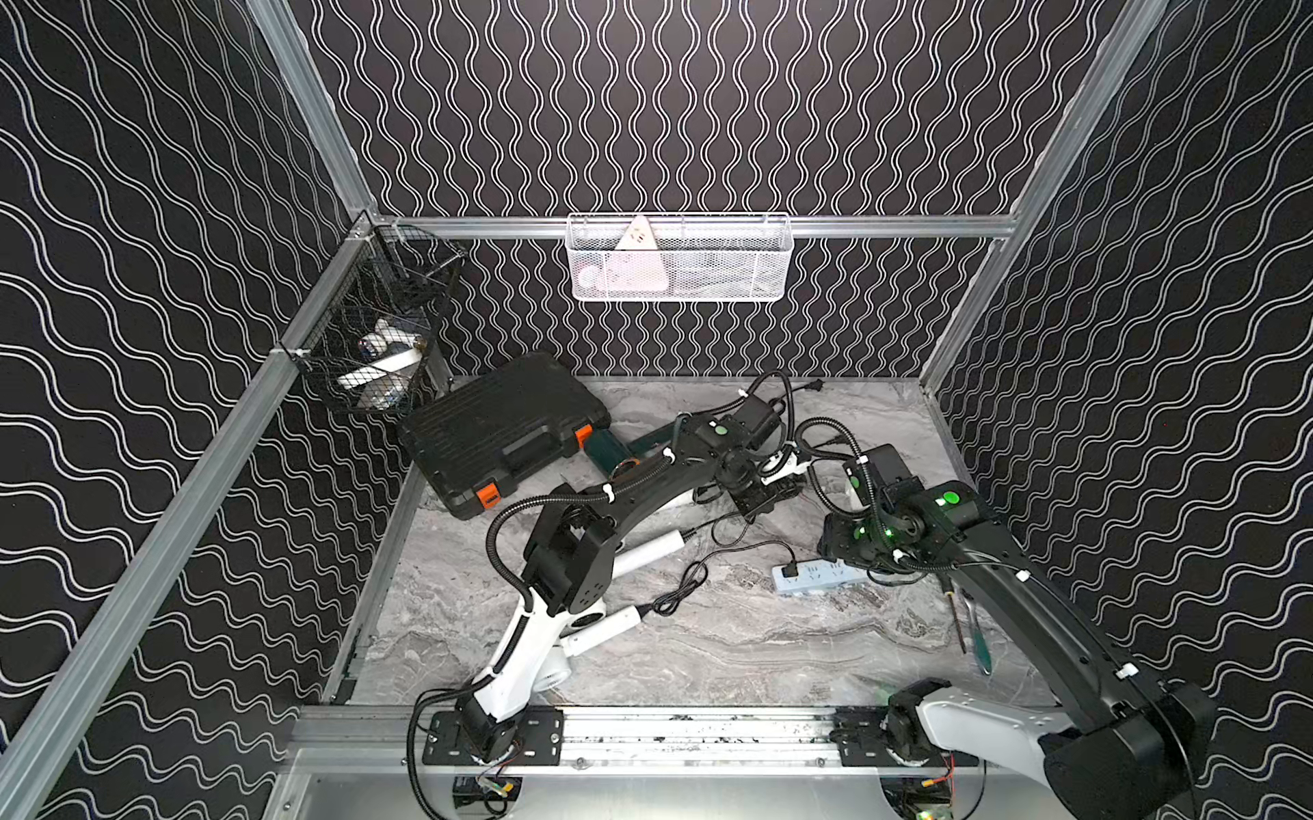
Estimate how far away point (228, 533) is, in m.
0.643
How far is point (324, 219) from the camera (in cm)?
84.5
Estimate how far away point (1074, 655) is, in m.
0.427
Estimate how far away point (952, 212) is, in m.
0.949
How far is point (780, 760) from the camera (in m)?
0.752
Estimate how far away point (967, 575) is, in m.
0.501
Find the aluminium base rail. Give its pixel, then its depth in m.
(325, 739), 0.761 m
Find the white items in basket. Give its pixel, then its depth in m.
(394, 355), 0.779 m
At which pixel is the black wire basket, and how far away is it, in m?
(366, 346), 0.852 m
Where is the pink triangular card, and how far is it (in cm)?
(637, 260), 93.3 cm
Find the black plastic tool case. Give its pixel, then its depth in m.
(475, 441), 1.029 m
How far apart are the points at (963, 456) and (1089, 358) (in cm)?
39.2
